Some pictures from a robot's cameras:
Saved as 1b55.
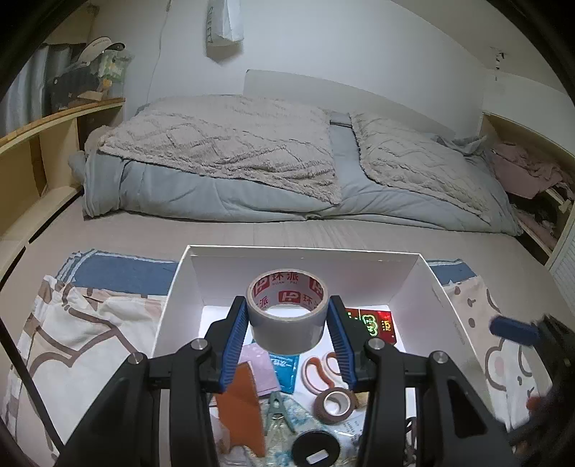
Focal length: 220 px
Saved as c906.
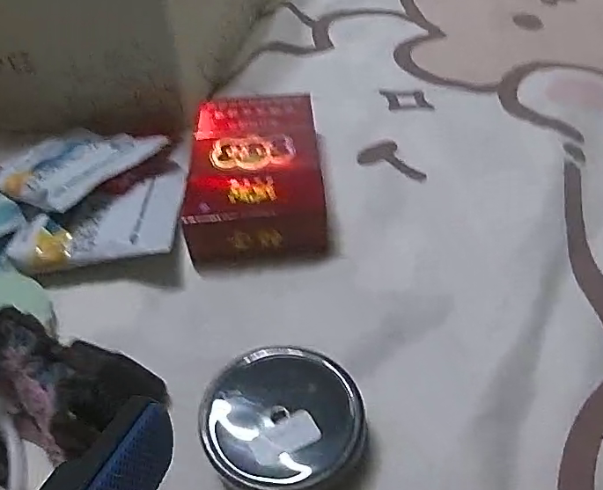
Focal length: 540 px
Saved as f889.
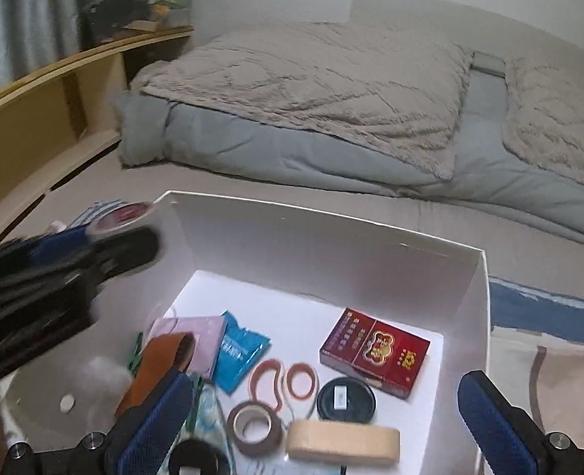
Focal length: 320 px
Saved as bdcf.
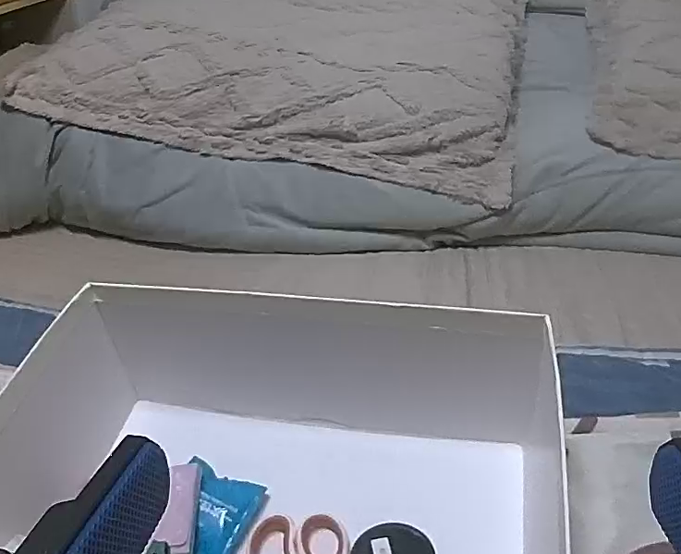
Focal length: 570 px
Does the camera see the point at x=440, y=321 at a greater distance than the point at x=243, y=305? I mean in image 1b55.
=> Yes.
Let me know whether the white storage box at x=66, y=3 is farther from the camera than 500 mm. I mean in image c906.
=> No.
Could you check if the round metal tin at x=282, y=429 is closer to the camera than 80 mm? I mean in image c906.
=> No.
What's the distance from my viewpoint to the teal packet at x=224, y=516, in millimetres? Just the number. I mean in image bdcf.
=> 329
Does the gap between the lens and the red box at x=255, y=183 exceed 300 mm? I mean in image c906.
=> No.
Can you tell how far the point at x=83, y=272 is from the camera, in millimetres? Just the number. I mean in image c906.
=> 211
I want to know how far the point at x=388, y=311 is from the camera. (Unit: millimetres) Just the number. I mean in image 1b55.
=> 302
